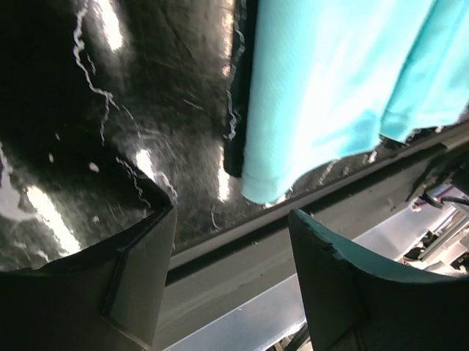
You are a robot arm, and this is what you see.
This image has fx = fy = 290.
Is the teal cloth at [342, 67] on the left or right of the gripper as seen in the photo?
Right, judging by the image.
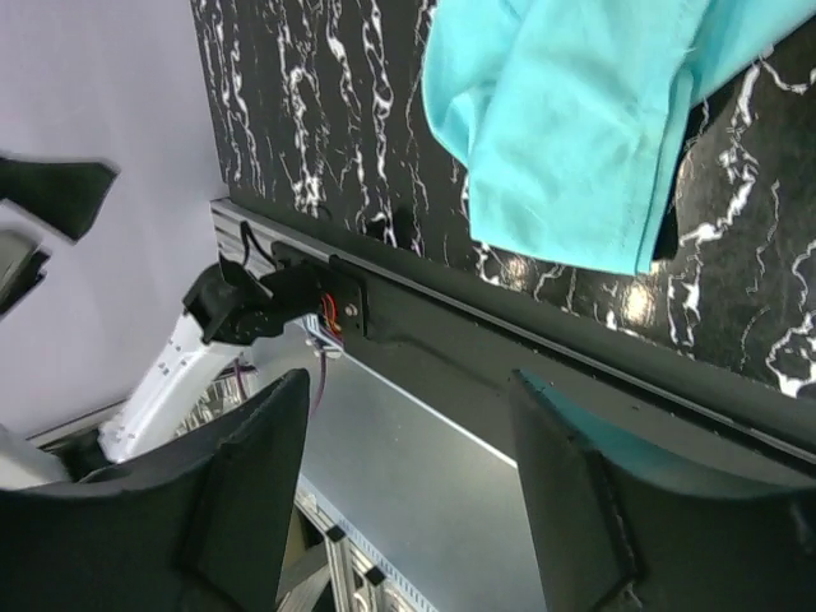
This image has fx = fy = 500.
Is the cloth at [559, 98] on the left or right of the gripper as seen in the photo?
Right, judging by the image.
